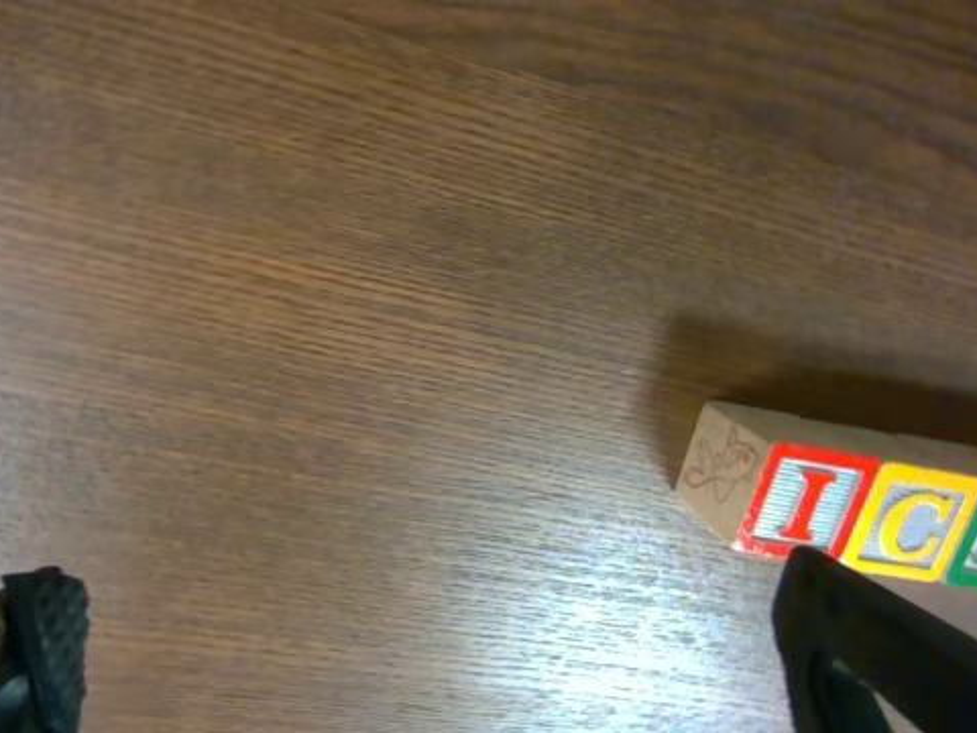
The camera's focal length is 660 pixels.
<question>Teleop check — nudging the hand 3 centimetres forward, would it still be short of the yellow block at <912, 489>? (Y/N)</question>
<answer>Y</answer>
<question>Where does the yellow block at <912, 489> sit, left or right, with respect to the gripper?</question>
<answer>right</answer>
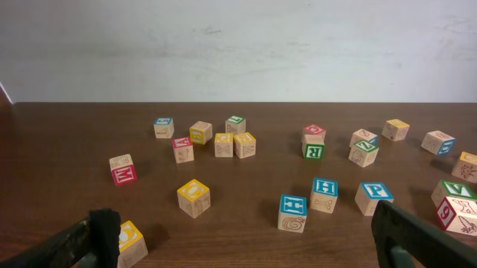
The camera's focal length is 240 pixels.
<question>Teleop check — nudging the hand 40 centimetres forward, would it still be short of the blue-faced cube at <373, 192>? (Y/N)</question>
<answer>N</answer>
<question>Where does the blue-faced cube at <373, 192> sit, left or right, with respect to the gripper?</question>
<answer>right</answer>
